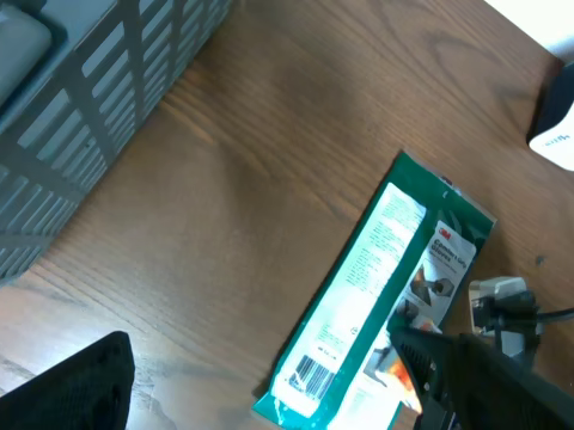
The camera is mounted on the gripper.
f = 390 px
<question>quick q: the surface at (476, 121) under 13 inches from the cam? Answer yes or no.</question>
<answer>No.</answer>
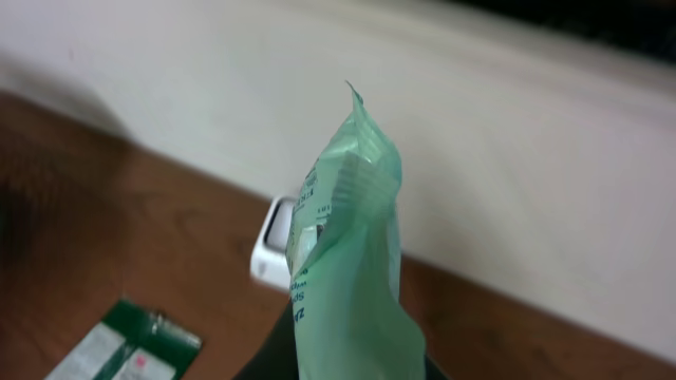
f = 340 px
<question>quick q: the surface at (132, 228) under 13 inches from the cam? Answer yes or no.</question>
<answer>No.</answer>
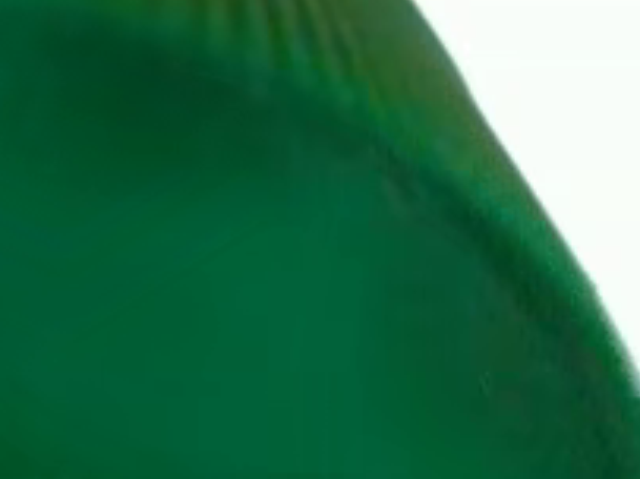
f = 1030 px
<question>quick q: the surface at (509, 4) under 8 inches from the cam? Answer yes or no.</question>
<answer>Yes.</answer>
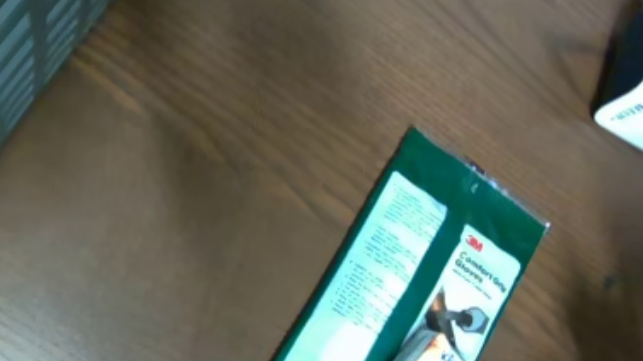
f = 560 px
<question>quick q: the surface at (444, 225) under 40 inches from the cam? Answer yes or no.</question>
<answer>Yes.</answer>
